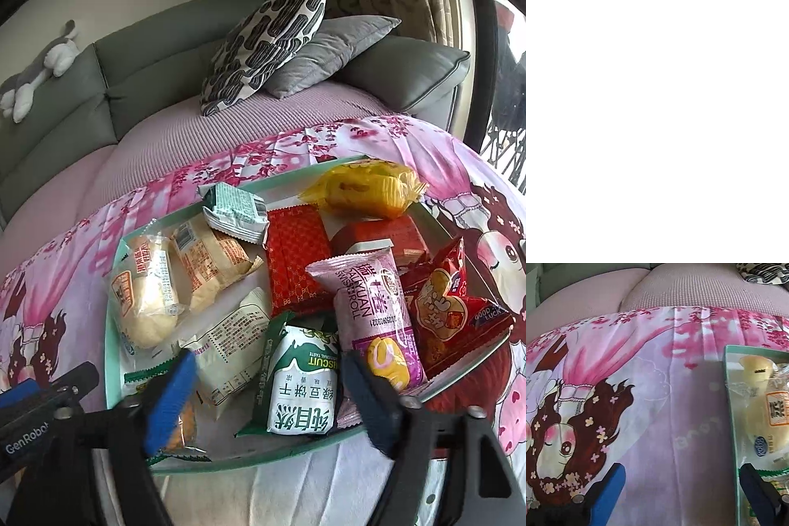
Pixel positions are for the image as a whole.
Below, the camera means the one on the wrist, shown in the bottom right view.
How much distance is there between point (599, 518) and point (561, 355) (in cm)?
29.9

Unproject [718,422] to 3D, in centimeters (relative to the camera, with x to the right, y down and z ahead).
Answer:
(6.4, 2.9, 16.5)

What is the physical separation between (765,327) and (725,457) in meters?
0.258

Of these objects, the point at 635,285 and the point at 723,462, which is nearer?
the point at 723,462

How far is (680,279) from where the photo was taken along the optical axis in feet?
1.281

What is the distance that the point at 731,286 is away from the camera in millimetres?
337

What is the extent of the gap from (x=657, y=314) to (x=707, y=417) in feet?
0.751

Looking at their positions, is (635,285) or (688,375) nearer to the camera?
(688,375)

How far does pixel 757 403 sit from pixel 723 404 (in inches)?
2.06

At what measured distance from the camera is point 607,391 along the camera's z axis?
0.213 meters

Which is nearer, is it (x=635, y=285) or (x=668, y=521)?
(x=668, y=521)

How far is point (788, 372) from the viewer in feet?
0.398

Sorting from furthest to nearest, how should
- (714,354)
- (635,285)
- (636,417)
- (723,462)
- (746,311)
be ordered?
1. (635,285)
2. (746,311)
3. (714,354)
4. (636,417)
5. (723,462)

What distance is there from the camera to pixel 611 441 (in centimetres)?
17.5

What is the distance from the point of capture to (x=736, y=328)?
24.5 cm

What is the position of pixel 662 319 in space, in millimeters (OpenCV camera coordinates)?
(6, -139, 285)

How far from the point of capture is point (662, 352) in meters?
0.234

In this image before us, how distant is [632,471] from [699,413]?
0.094 meters

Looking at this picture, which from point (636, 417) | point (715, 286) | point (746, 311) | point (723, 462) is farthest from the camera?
point (715, 286)

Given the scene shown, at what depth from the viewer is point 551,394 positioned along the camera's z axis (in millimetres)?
230

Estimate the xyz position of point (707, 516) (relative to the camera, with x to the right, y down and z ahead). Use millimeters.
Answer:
(44, 112, 116)

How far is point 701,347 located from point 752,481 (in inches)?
7.74

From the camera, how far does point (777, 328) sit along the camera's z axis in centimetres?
24.3
